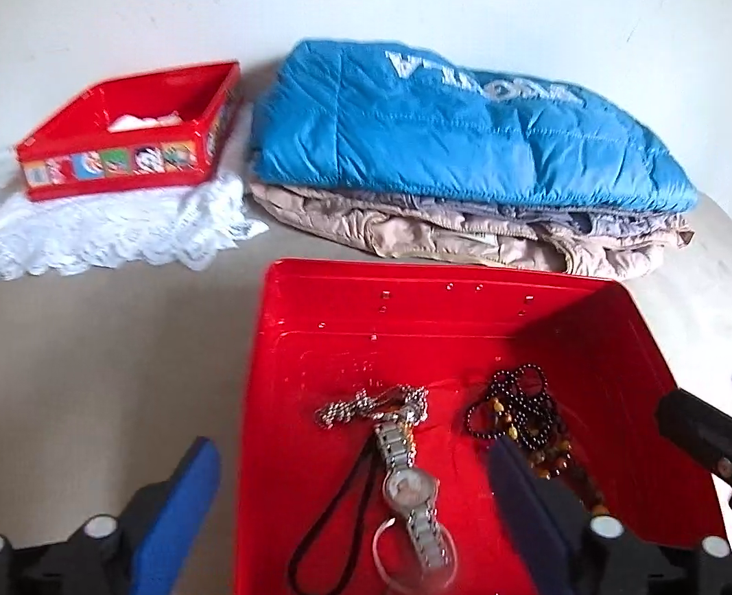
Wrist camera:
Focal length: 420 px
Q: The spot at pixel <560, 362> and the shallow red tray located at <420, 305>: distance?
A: 4.8 inches
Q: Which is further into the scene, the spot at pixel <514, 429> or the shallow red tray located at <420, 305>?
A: the shallow red tray located at <420, 305>
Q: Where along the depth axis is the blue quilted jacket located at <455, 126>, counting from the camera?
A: 13.5 inches
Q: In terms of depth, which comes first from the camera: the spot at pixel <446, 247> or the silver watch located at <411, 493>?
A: the silver watch located at <411, 493>
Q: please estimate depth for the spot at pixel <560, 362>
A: 11.6 inches
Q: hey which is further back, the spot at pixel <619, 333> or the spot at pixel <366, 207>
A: the spot at pixel <366, 207>
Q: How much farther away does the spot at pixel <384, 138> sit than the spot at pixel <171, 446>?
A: 4.5 inches
